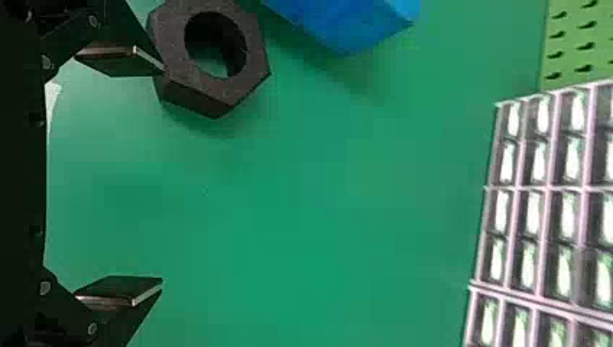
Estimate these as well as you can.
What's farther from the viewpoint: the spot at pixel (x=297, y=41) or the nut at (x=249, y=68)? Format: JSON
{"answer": "spot at pixel (x=297, y=41)"}
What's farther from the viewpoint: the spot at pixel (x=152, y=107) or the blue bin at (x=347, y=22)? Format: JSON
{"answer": "blue bin at (x=347, y=22)"}
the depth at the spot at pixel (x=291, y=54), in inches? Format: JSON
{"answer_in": 13.2}
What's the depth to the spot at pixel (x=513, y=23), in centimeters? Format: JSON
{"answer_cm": 61.3}
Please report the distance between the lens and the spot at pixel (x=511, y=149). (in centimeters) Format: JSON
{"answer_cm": 51.3}
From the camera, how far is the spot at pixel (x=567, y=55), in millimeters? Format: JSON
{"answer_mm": 637}
